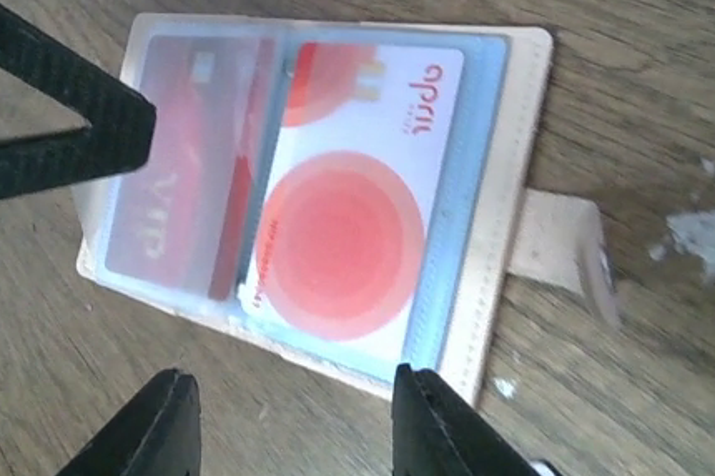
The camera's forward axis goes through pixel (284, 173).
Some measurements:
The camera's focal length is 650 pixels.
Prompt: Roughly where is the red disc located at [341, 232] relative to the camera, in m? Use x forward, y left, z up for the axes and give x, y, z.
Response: (0.185, -0.016, -0.017)

